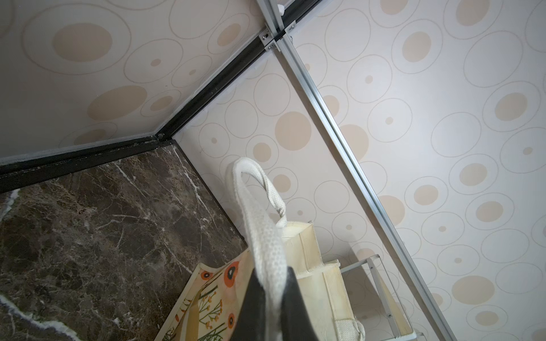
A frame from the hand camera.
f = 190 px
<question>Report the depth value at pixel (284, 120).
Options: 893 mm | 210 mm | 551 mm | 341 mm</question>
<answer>551 mm</answer>
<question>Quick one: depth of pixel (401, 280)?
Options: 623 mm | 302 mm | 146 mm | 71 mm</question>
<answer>623 mm</answer>
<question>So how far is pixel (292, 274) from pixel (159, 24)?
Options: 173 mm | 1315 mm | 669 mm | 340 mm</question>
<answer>340 mm</answer>
